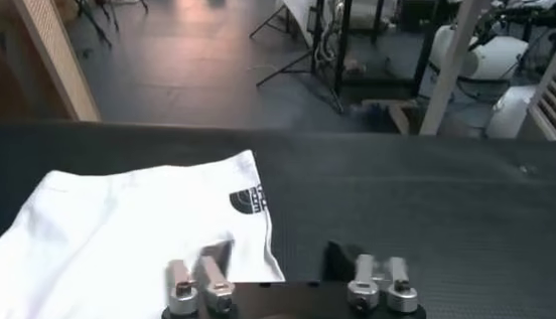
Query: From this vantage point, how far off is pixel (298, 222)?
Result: 24.3 cm
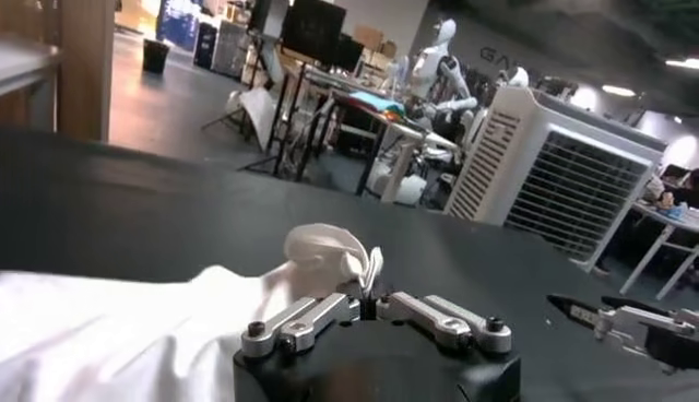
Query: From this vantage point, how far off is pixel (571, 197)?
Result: 136.4 cm
